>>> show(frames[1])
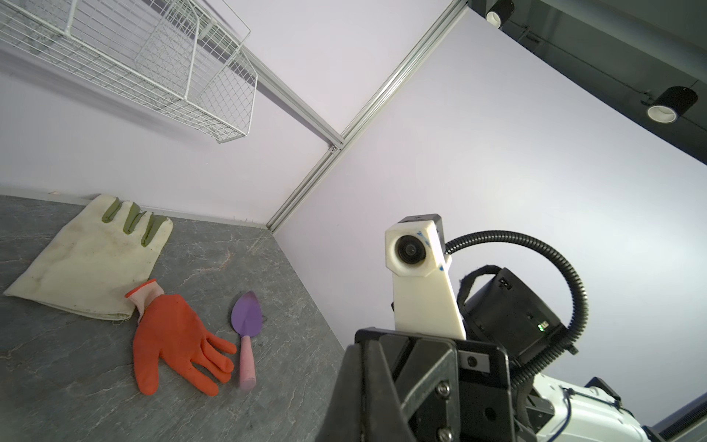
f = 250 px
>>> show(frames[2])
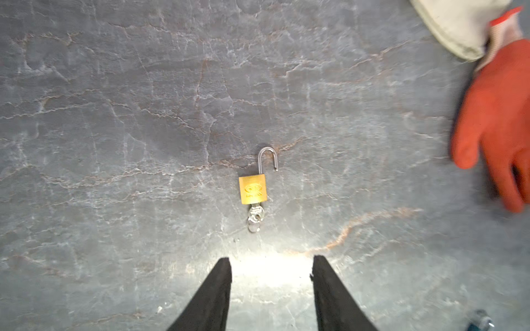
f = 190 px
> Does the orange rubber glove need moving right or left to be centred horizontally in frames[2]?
Left
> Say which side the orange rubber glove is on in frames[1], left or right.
Left
